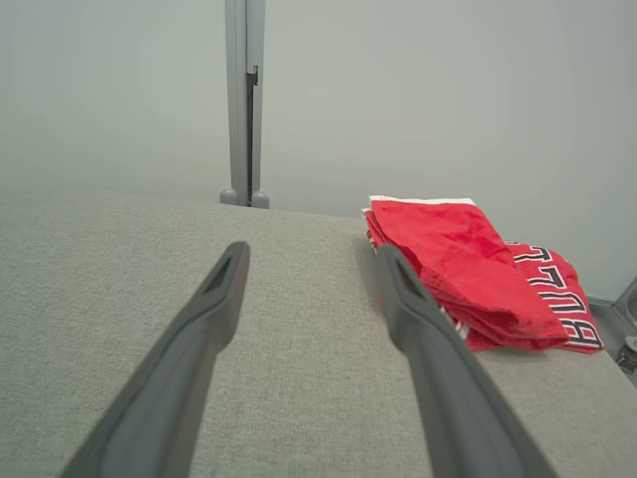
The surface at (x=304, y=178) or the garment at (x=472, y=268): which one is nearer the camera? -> the garment at (x=472, y=268)
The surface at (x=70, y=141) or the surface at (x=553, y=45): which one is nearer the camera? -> the surface at (x=553, y=45)
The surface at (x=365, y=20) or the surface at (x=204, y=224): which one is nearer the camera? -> the surface at (x=204, y=224)
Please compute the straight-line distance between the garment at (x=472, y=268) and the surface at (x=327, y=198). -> about 0.465 metres
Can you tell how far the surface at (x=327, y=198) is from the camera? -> about 0.737 metres
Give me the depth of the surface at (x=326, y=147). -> about 0.671 metres
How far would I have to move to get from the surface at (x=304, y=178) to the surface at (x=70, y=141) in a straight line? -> about 0.508 metres
